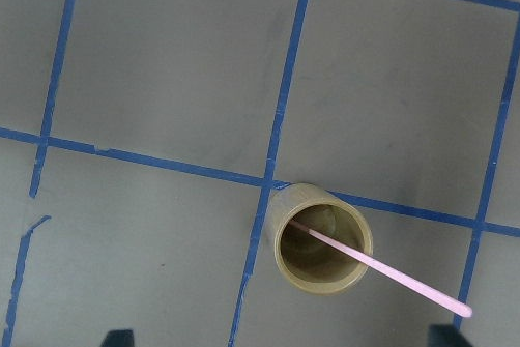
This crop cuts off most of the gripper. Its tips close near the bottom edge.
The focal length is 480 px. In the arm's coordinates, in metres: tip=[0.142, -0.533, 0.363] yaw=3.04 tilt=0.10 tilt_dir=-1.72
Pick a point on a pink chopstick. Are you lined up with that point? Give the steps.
Pink chopstick: pixel (419, 287)
Going straight down, the gripper lands at: (253, 220)
Gap right in the image ≈ 0.116 m
Gap up in the image ≈ -0.030 m
Image right, in the arm's axes = (cos(yaw), sin(yaw)) = (cos(3.04), sin(3.04)) = (-0.995, 0.101)
Image up, in the arm's axes = (-sin(yaw), cos(yaw)) = (-0.101, -0.995)
Move = gap right × image right + gap up × image up = 0.116 × (-0.995, 0.101) + (-0.030) × (-0.101, -0.995) = (-0.112, 0.042) m
Target = tip + move = (0.142, -0.533) + (-0.112, 0.042) = (0.030, -0.491) m
Distance to move = √((-0.112)² + 0.042²) = 0.120 m
Lined up (within 0.02 m)? 0.120 ≥ 0.02, so no
